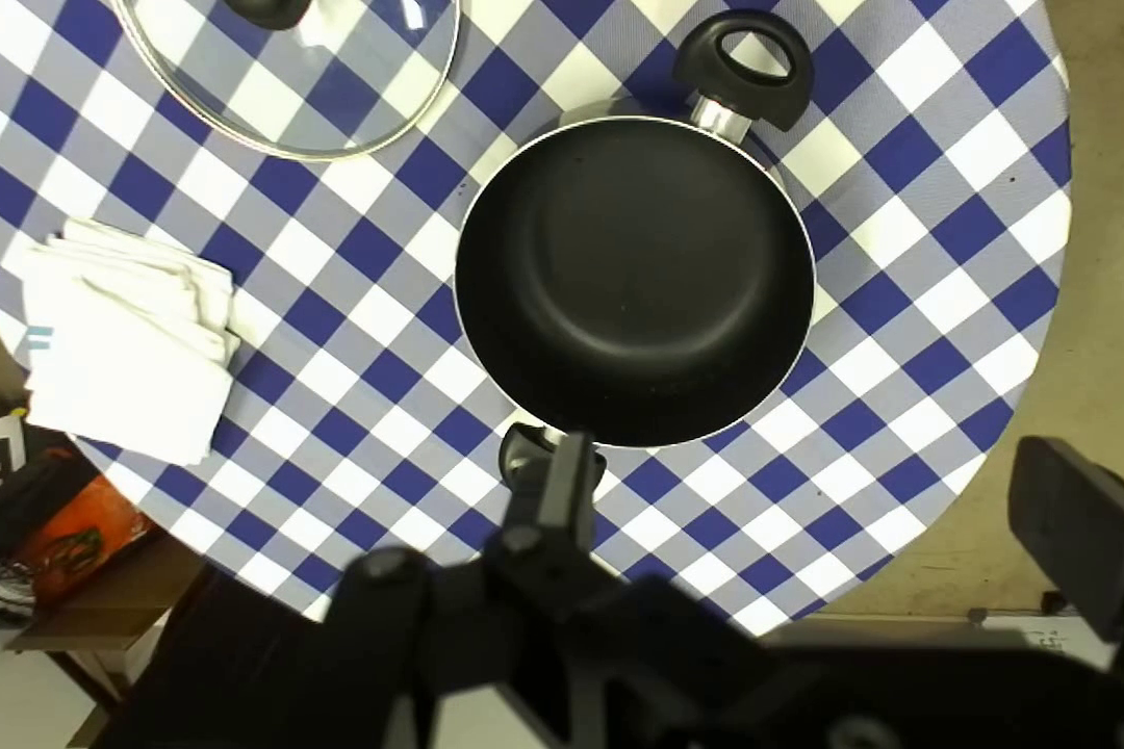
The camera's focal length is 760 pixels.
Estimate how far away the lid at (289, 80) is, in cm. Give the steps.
Actual span ~ 20.8 cm
Edges: (161, 80), (443, 80)
Span in the image = 443 - 161 = 282 px
Depth = focal length * actual span / span in the image = 760 * 20.8 / 282 = 56.1 cm
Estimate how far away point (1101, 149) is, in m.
1.27
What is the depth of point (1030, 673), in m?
0.09
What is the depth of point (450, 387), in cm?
68.1
